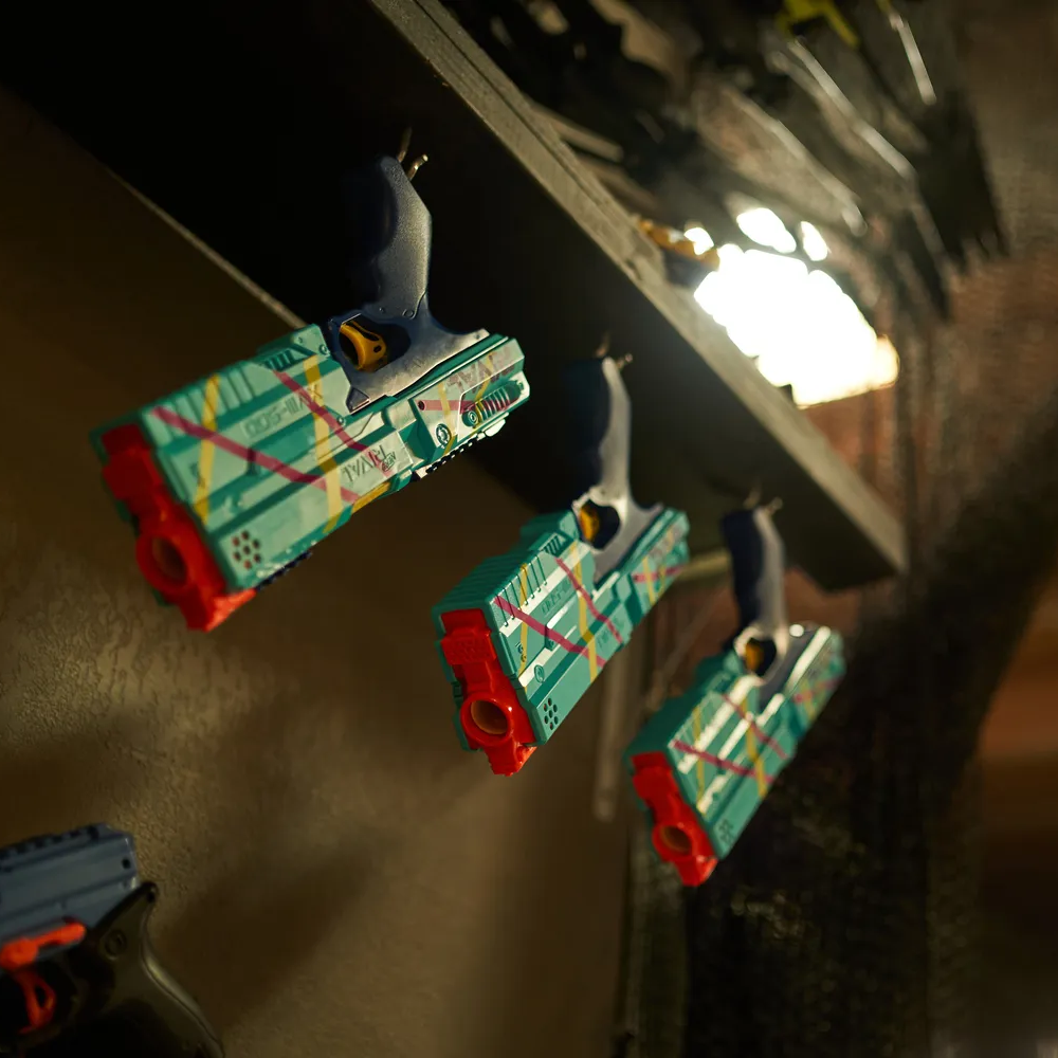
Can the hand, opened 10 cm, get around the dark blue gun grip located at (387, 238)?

Yes.

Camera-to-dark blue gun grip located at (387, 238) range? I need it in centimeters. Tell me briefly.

About 112.3 cm.

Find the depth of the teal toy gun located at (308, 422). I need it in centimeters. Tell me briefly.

That's 105.0 cm.

